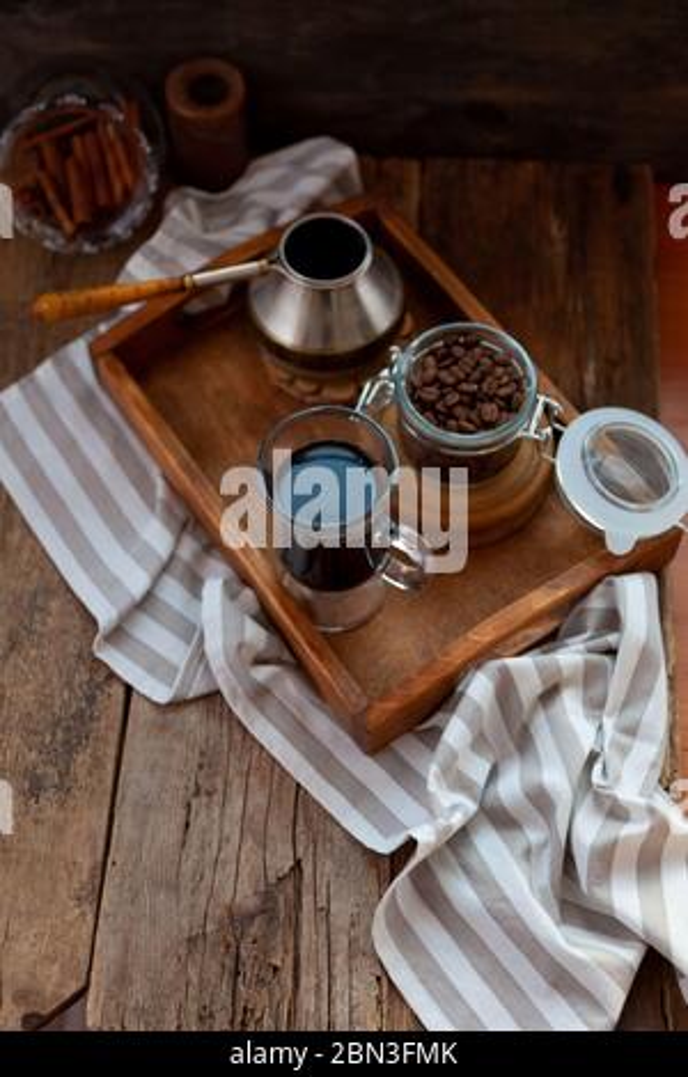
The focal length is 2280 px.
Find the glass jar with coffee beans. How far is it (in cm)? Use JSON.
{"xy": [464, 397], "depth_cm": 137.1}
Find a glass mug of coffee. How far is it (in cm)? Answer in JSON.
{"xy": [335, 514], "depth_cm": 133.0}
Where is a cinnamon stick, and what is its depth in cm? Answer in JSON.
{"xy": [111, 166], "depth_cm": 153.7}
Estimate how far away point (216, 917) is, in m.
1.326
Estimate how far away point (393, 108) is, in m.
1.577
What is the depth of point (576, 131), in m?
1.576
